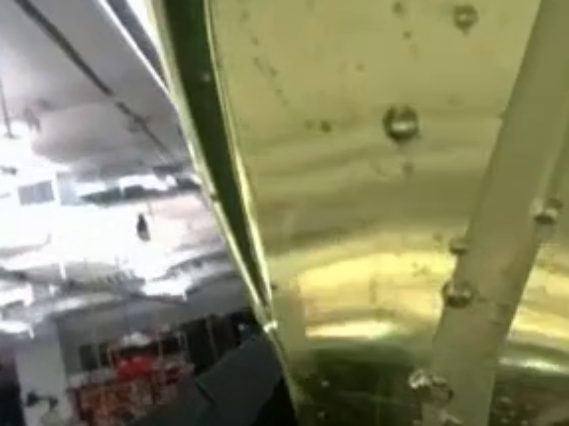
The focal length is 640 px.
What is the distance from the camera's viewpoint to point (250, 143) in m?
0.064

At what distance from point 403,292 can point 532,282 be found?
0.51 inches

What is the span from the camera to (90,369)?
463.4 cm

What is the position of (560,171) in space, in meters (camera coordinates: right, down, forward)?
(0.025, -0.004, 0.056)

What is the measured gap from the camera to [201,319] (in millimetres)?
4805

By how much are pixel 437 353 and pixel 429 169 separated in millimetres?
19

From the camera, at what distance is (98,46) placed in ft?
10.892

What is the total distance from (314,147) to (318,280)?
0.045ft

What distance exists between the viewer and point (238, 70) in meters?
0.062

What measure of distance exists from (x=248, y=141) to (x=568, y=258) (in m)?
0.033

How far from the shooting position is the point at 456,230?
0.199 ft

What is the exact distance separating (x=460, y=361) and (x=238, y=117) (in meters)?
0.033

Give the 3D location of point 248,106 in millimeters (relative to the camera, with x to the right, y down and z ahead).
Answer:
(-3, -10, 63)

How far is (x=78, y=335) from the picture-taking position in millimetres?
4680

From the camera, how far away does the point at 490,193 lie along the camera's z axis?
0.058 m

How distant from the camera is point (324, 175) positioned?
0.063 m

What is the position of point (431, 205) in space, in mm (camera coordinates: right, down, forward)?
(14, -1, 61)

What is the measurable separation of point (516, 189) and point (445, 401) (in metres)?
0.024
